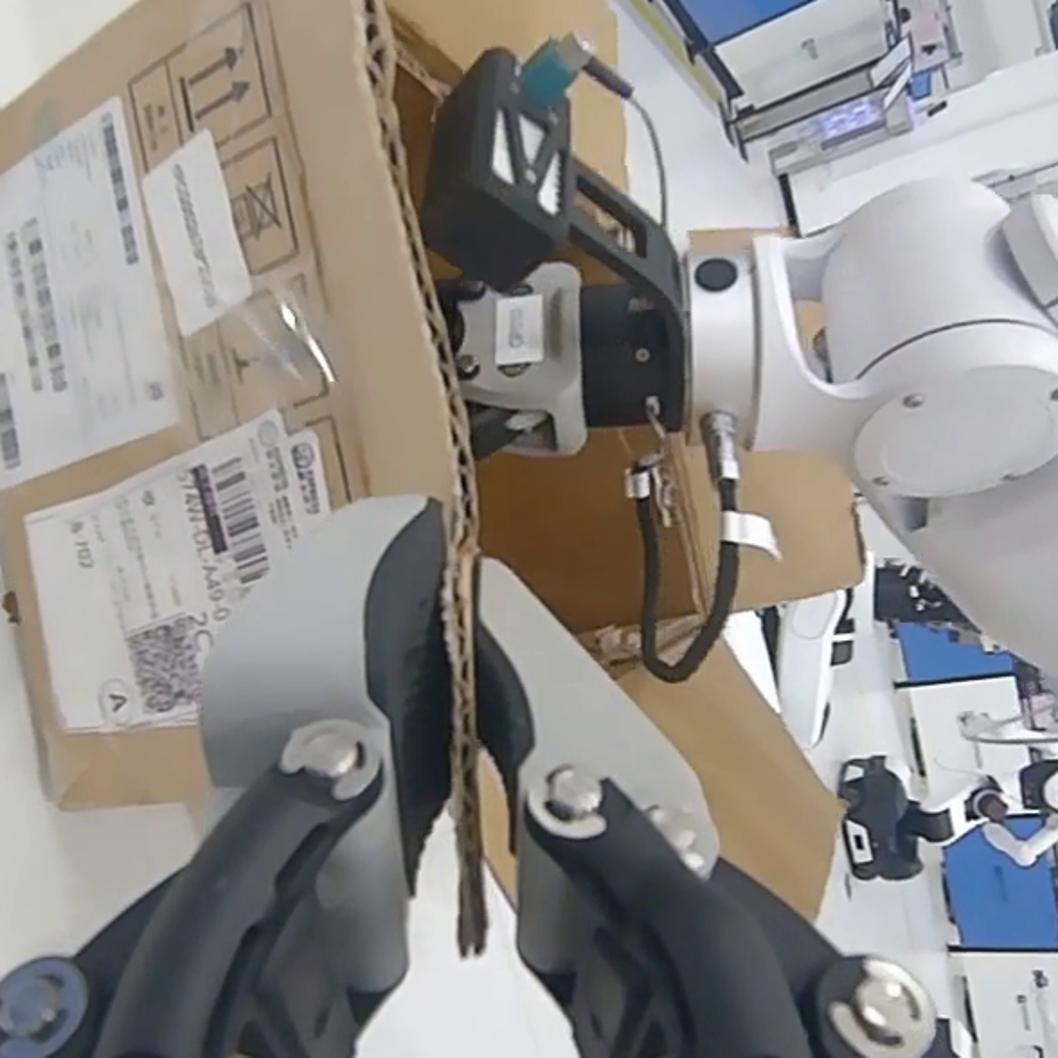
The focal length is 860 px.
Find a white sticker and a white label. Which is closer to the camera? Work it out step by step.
White sticker: pixel (189, 209), depth ≈ 22.4 cm
White label: pixel (62, 301), depth ≈ 25.7 cm
Compare the depths: 22.4 < 25.7
Closer: white sticker
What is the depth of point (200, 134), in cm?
21.6
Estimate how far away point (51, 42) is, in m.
0.356
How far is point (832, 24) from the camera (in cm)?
482.1
